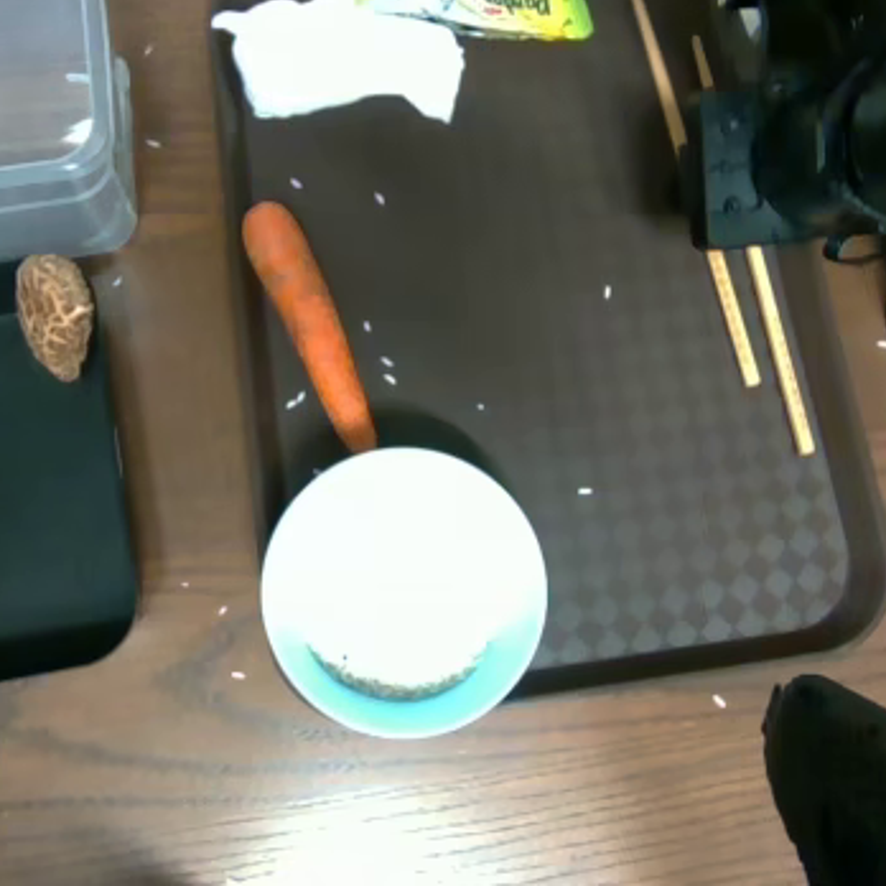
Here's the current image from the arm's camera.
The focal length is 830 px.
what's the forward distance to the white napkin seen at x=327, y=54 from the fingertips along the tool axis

406 mm

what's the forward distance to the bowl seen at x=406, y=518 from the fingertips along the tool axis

249 mm

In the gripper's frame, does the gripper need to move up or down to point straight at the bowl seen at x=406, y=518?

down

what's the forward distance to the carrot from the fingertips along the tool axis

327 mm

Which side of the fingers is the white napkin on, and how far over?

28 mm to the left

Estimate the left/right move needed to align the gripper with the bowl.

12 mm to the right

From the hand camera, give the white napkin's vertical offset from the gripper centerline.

58 mm up

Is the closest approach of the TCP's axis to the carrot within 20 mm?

no

